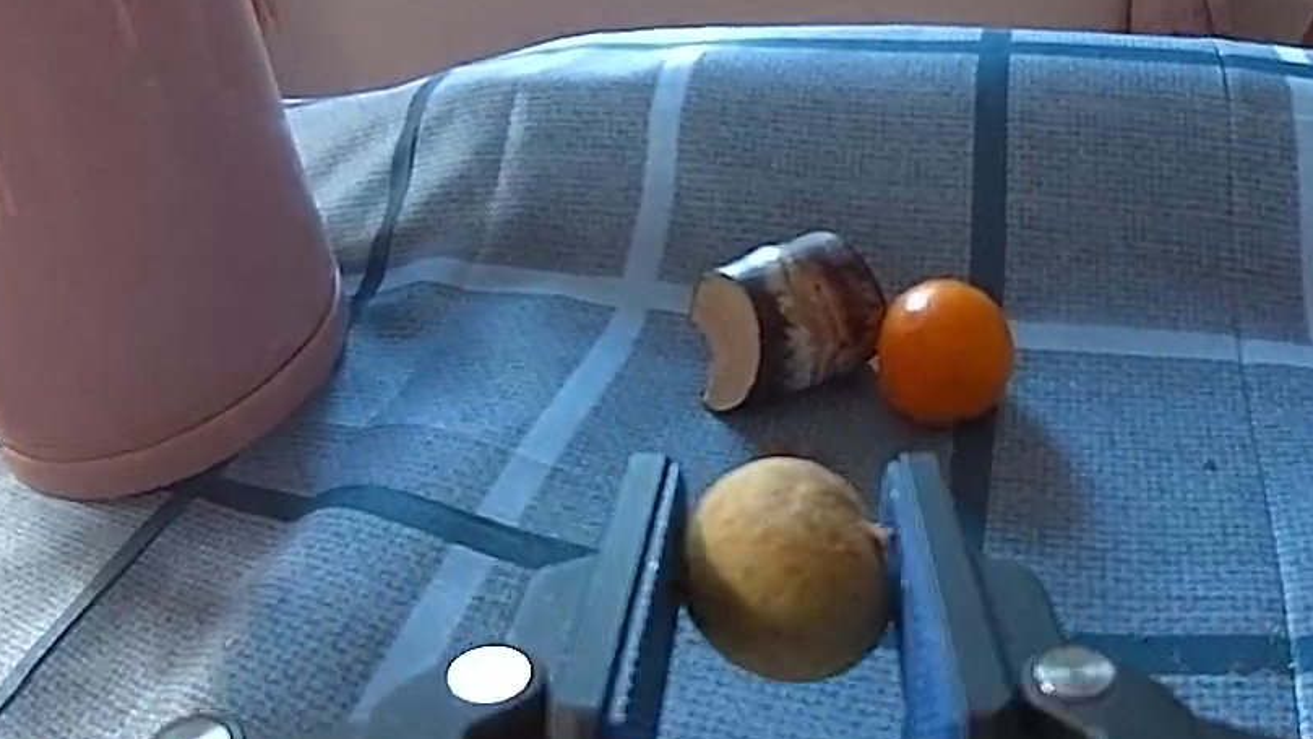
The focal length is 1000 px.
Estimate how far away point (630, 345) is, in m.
0.285
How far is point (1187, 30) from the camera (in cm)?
226.5
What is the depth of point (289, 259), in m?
0.274
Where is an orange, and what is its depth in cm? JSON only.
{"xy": [950, 353], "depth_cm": 24.0}
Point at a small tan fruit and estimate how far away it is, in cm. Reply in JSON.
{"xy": [787, 587], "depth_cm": 10.1}
